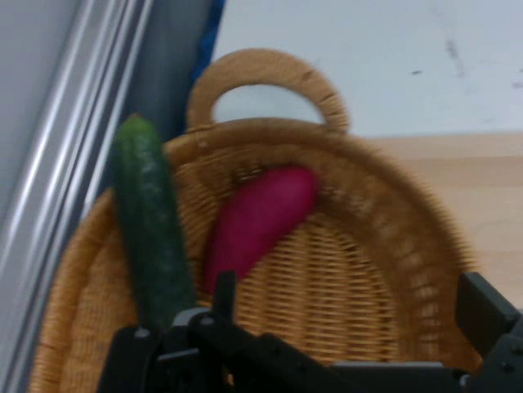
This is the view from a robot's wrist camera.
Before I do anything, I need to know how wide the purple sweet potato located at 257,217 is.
4.6 cm
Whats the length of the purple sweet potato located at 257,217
10.0 cm
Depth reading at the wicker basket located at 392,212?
32.4 cm
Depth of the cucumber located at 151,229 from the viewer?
30.2 cm
